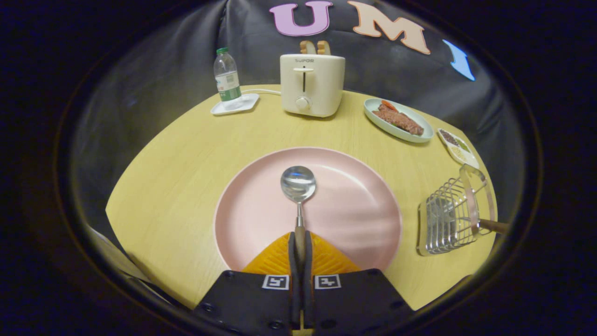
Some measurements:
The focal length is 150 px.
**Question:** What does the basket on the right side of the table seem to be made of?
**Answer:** Metal wire

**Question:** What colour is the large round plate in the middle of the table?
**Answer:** Pink

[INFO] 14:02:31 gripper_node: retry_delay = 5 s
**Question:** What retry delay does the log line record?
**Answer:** 5 s

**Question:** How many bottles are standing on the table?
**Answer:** There is one bottle on the table.

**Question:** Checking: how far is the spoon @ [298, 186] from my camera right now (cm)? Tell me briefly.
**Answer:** From the lens, the spoon @ [298, 186] is about 19 centimeters away.

